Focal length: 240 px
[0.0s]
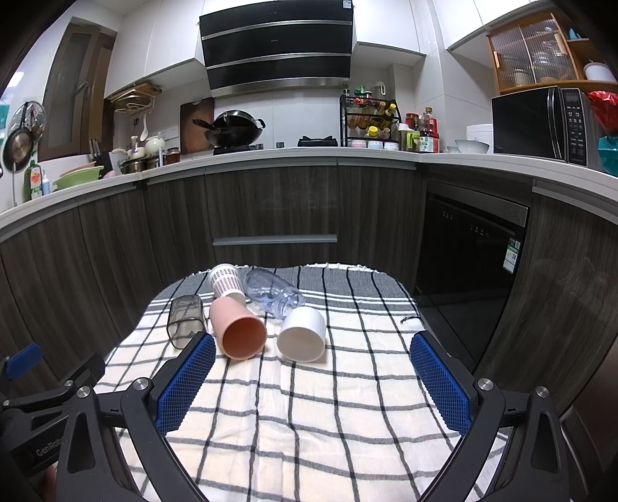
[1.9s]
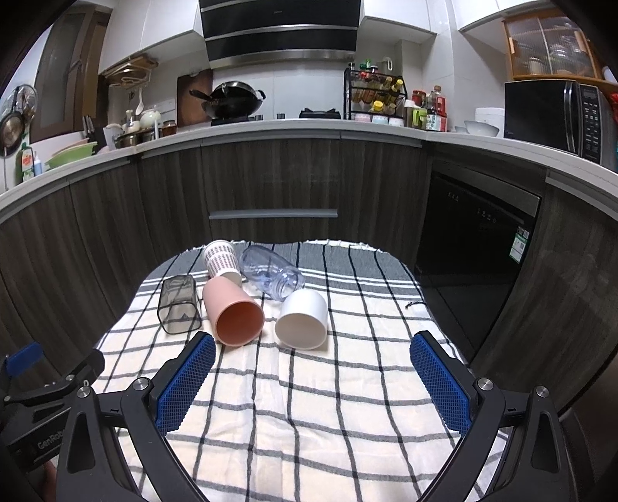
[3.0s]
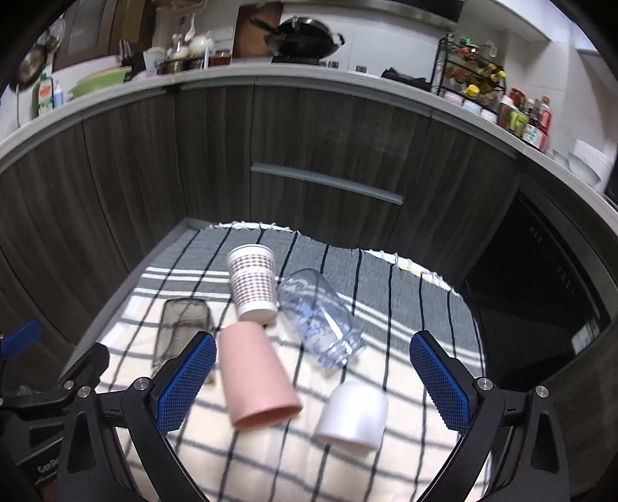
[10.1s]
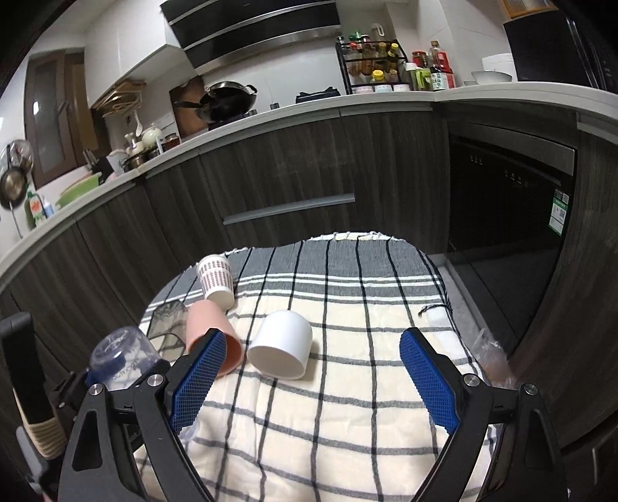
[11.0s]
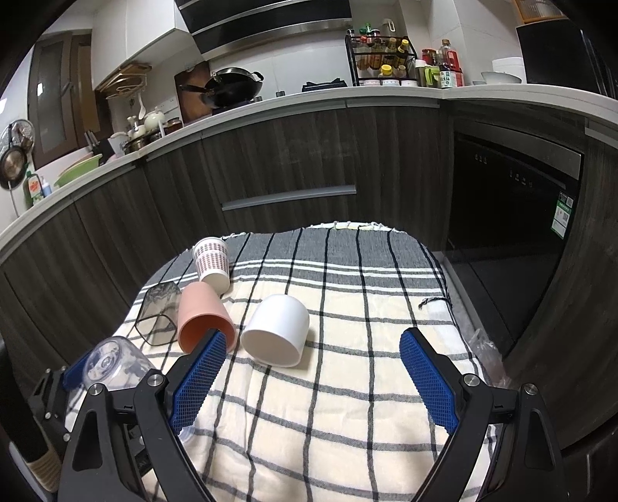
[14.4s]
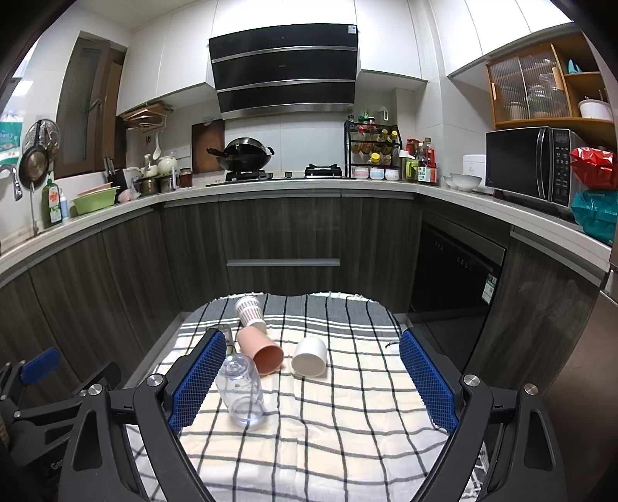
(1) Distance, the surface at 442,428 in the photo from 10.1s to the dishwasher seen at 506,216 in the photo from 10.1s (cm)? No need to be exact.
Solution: 58 cm
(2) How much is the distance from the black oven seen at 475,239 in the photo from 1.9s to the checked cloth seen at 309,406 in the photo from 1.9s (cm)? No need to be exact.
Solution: 70 cm
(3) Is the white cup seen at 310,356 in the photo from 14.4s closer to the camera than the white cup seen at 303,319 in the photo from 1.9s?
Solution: nope
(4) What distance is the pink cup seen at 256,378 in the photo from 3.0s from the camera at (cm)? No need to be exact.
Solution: 20 cm
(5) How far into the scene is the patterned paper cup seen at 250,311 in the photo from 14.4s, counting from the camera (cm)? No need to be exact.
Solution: 58 cm
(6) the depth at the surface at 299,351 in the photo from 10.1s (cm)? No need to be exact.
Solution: 24 cm
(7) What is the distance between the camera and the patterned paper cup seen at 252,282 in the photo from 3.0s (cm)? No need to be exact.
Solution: 29 cm
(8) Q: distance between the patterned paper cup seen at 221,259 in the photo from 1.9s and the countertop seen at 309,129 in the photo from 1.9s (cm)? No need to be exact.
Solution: 70 cm
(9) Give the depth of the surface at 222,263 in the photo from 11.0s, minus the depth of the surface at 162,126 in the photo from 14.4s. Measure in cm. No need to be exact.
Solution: -92 cm
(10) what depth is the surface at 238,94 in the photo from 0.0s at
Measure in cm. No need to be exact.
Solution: 125 cm
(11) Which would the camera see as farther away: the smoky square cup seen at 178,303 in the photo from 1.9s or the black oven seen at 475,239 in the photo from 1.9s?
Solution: the black oven
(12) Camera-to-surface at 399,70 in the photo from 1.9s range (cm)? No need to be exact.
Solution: 101 cm
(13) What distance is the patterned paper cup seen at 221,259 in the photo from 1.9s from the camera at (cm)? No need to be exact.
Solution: 42 cm
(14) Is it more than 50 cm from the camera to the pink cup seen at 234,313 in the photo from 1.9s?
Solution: nope
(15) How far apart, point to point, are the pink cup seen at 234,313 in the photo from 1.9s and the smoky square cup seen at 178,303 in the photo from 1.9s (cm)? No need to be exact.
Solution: 9 cm
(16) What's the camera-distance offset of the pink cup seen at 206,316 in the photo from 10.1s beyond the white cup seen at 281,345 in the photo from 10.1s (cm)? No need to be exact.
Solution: 6 cm
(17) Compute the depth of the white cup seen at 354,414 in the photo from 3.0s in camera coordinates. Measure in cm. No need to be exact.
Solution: 19 cm
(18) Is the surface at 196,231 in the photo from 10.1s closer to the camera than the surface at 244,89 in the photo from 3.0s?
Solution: nope
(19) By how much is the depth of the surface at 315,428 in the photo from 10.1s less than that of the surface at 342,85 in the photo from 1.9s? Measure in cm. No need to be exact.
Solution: 97 cm
